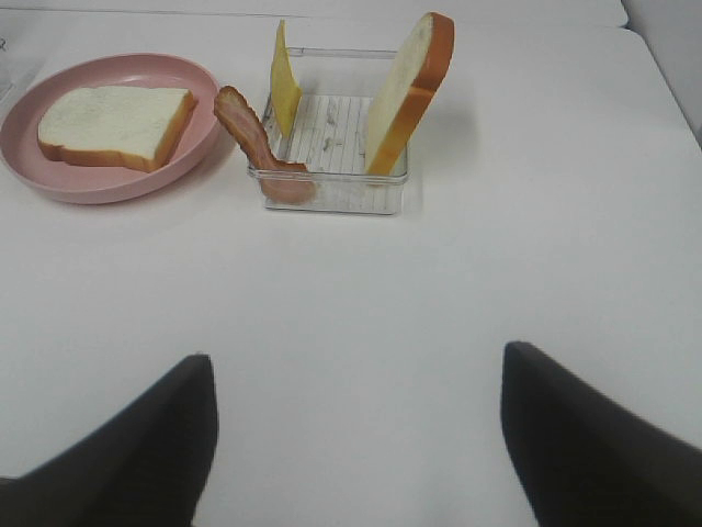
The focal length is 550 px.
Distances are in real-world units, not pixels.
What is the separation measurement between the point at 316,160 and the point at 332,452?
0.905ft

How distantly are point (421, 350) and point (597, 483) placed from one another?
317 mm

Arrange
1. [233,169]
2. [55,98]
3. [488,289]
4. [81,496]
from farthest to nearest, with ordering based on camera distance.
1. [55,98]
2. [233,169]
3. [488,289]
4. [81,496]

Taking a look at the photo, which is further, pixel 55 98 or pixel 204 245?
pixel 55 98

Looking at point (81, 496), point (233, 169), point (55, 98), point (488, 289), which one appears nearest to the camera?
point (81, 496)

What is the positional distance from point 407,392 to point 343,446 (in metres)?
0.056

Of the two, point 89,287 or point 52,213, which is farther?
point 52,213

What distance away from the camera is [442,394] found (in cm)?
37.3

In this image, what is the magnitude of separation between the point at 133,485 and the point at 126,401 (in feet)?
1.077

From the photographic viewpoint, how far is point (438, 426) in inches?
14.14

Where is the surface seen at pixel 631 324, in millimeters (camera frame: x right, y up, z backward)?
(206, -59, -407)

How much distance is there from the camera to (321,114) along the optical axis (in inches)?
22.43

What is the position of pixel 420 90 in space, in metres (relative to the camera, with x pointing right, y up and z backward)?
(0.053, 0.118, -0.423)

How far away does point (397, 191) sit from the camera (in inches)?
17.84

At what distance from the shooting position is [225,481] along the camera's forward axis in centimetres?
34.0

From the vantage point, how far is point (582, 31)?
66.5cm

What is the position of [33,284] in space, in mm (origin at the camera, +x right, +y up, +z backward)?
(-250, -33, -436)

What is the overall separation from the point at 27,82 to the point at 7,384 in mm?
376

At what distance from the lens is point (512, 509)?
0.327m

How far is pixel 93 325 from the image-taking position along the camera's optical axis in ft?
1.353

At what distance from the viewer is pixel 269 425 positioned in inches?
14.22

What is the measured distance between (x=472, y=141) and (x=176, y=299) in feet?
1.031
